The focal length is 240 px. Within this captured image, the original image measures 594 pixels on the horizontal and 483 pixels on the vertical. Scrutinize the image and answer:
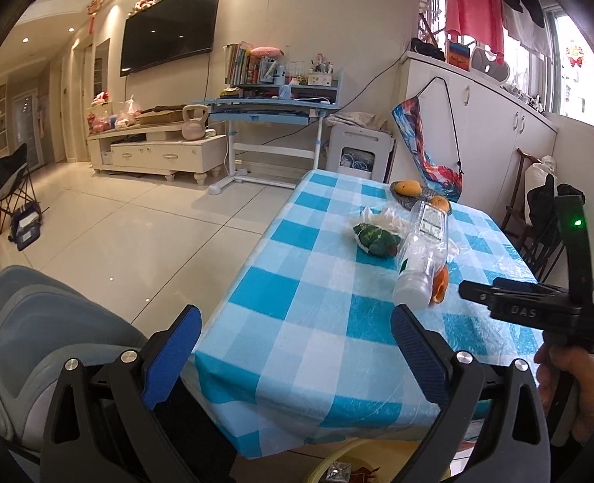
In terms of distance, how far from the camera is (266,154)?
1599mm

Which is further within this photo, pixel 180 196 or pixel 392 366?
pixel 180 196

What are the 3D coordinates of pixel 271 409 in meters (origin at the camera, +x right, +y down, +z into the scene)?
(-0.020, 0.135, 0.154)

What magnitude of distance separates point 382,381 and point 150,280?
0.880 meters

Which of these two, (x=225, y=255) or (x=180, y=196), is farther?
(x=180, y=196)

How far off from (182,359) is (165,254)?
96.4cm

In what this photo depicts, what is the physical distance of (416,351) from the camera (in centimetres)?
7.9

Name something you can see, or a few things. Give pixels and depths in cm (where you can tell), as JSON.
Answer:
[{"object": "green wrapper", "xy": [375, 239], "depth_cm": 28.5}, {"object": "yellow bin", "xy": [327, 463]}]

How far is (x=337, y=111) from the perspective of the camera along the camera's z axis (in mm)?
1313

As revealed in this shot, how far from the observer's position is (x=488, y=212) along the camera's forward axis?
3.835 feet

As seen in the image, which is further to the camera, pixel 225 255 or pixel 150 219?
pixel 150 219

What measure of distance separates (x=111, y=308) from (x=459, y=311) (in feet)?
3.146

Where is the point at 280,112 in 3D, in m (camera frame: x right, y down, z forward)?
(-0.083, -0.651, 1.071)

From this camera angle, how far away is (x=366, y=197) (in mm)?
447

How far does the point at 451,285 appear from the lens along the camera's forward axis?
0.253 metres

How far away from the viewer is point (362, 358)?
6.68 inches

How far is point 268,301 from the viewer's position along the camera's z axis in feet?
0.698

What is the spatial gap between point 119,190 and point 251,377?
1.870m
